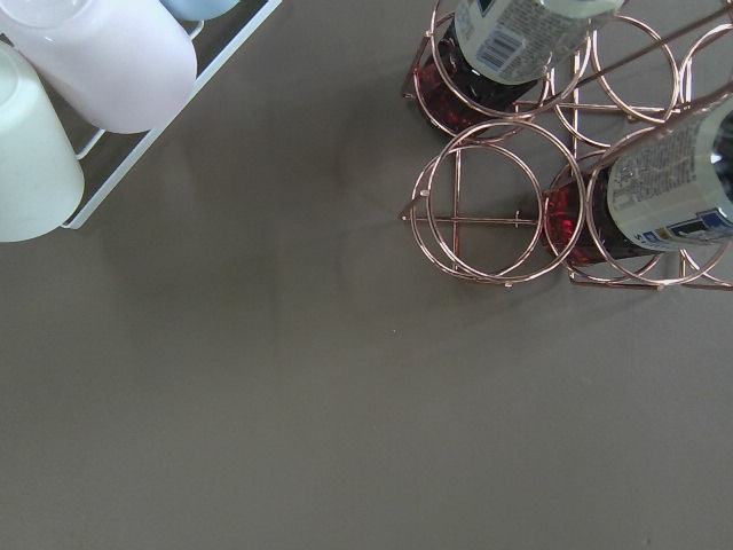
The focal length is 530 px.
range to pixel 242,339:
15 inches
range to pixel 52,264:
15 inches
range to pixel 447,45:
13 inches
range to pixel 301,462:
16 inches
